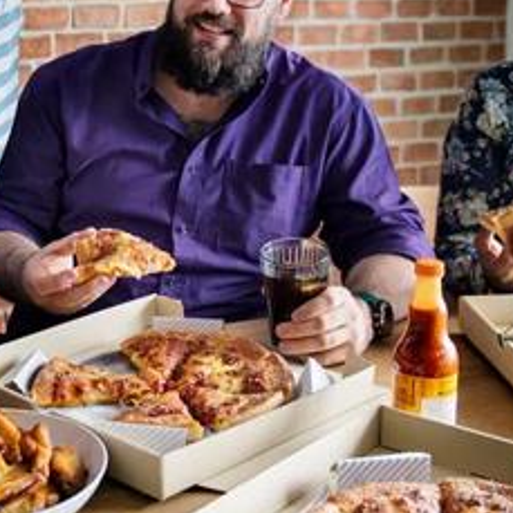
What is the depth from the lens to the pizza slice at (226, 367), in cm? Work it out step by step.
Edge pixels: (174, 374), (293, 376)
Real size across the view ≈ 17.5 cm
Apparent size = √((293 − 174)² + (376 − 374)²) = 119 px
Focal length ≈ 1090 px
Distance = focal length × real size ÷ apparent size = 1090 × 17.5 ÷ 119 = 160.3 cm
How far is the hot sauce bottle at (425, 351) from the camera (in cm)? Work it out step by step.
Edge pixels: (429, 258), (425, 417)
Real size across the view ≈ 20.3 cm
Apparent size = √((429 − 425)² + (417 − 258)²) = 159 px
Distance = focal length × real size ÷ apparent size = 1090 × 20.3 ÷ 159 = 139.2 cm
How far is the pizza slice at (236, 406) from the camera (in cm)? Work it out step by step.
Edge pixels: (185, 399), (283, 403)
Real size across the view ≈ 13.4 cm
Apparent size = √((283 − 185)² + (403 − 399)²) = 98 px
Distance = focal length × real size ÷ apparent size = 1090 × 13.4 ÷ 98 = 149.0 cm
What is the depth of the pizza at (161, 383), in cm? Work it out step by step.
Edge pixels: (31, 383), (294, 383)
Real size across the view ≈ 37.7 cm
Apparent size = 294 − 31 = 263 px
Distance = focal length × real size ÷ apparent size = 1090 × 37.7 ÷ 263 = 156.2 cm
